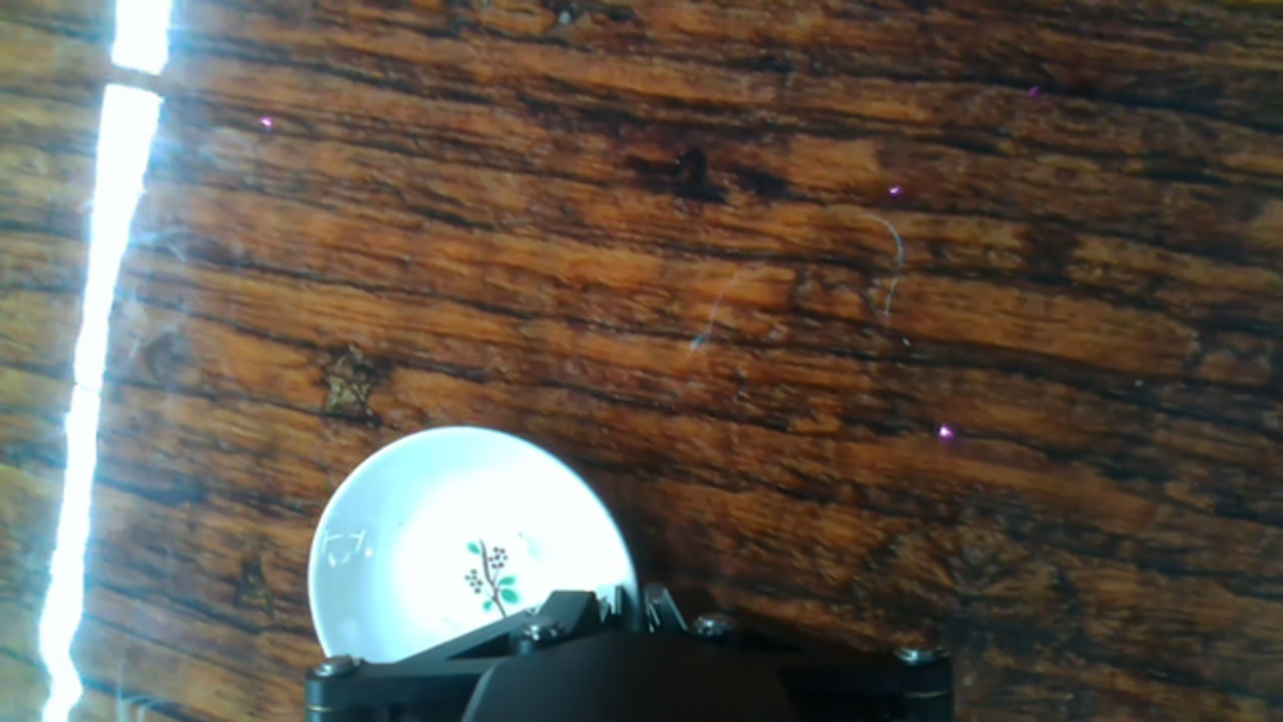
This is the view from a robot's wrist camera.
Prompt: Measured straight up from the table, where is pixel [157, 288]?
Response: 0.000 m

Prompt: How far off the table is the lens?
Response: 0.263 m

